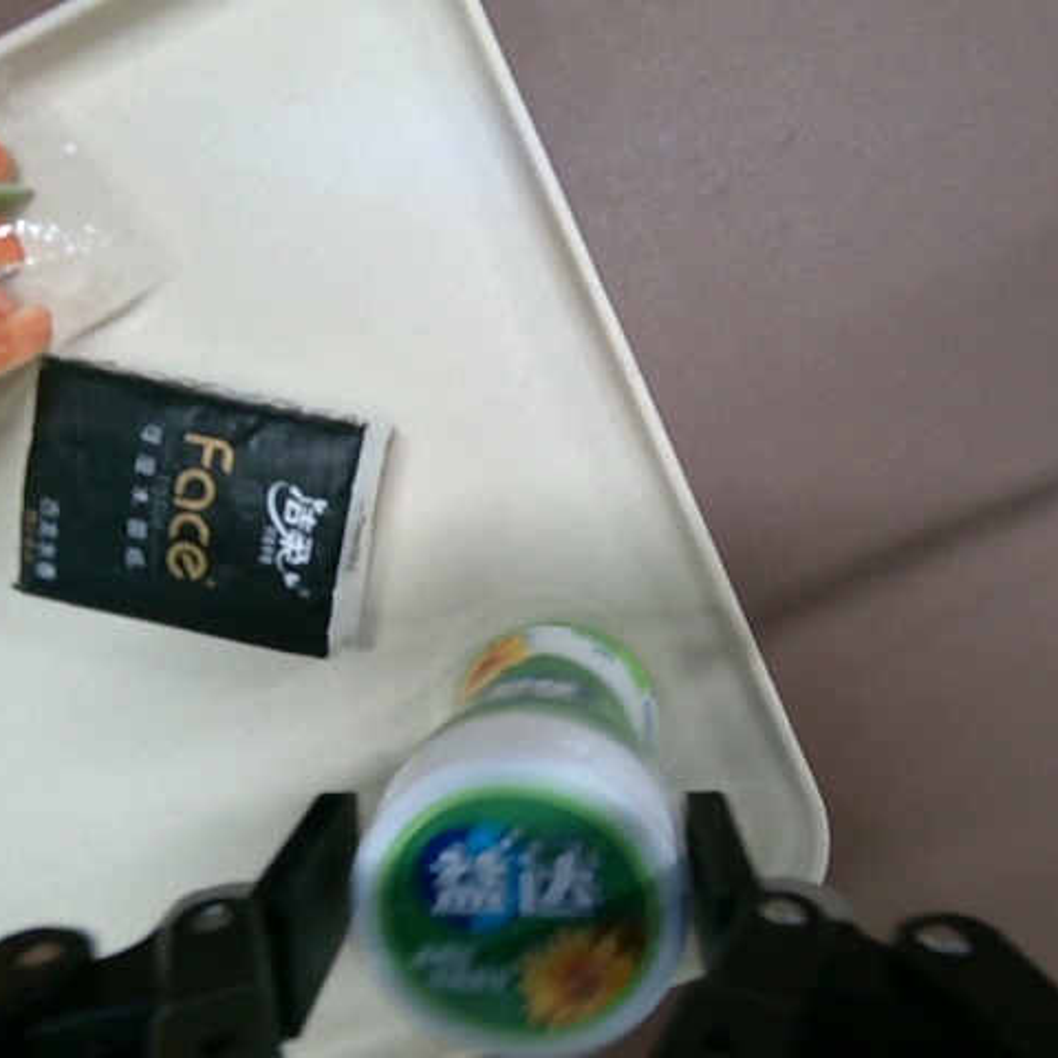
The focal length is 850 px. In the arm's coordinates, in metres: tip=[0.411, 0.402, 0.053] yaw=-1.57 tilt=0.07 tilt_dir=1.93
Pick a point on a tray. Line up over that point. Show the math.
Tray: pixel (333, 166)
Where the gripper would land: (527, 822)
Gap right in the image ≈ -0.049 m
Gap up in the image ≈ 0.131 m
Image right, in the arm's axes = (cos(yaw), sin(yaw)) = (cos(-1.57), sin(-1.57)) = (0.001, -1.000)
Image up, in the arm's axes = (-sin(yaw), cos(yaw)) = (1.000, 0.001)
Move = gap right · image right + gap up · image up = -0.049 · (0.001, -1.000) + 0.131 · (1.000, 0.001) = (0.131, 0.049) m
Target = tip + move = (0.411, 0.402) + (0.131, 0.049) = (0.542, 0.451) m
Distance to move = √(0.131² + 0.049²) = 0.140 m
Lined up before the move (within 0.02 m)? 0.140 ≥ 0.02, so no
